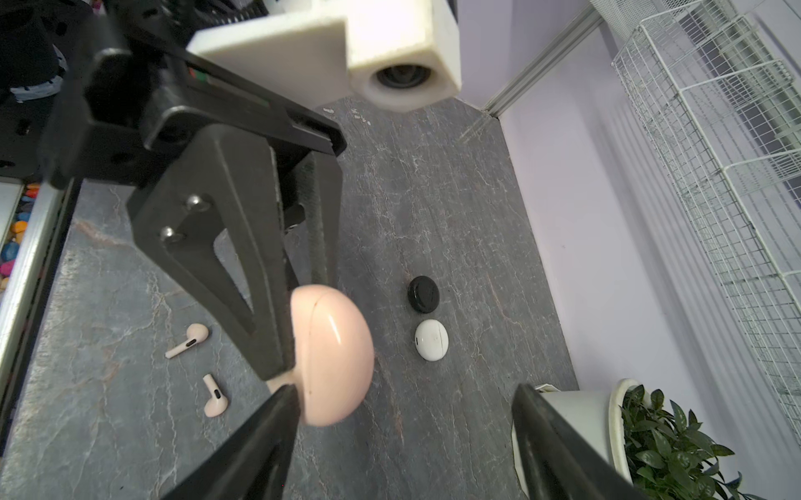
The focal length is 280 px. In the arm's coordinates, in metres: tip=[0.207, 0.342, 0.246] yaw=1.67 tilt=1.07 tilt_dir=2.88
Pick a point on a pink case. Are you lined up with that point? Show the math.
Pink case: pixel (334, 354)
Where the gripper would land, going straight down: (270, 402)
Gap right in the picture ~ -0.025 m (as if seen from straight overhead; perspective puts the point's pixel right of the landing spot)
Gap up in the picture ~ 0.013 m
Picture right, in the arm's axes = (cos(yaw), sin(yaw)) = (cos(1.67), sin(1.67)) = (-0.099, 0.995)
Picture up, in the arm's axes = (-sin(yaw), cos(yaw)) = (-0.995, -0.099)
Move = gap right * picture right + gap up * picture up = -0.025 * (-0.099, 0.995) + 0.013 * (-0.995, -0.099) = (-0.010, -0.026) m
Target = tip + move = (0.207, 0.342) + (-0.010, -0.026) = (0.197, 0.316) m
Distance to move = sqrt((-0.010)**2 + (-0.026)**2) = 0.028 m
Lined up (within 0.02 m)? 0.028 >= 0.02, so no
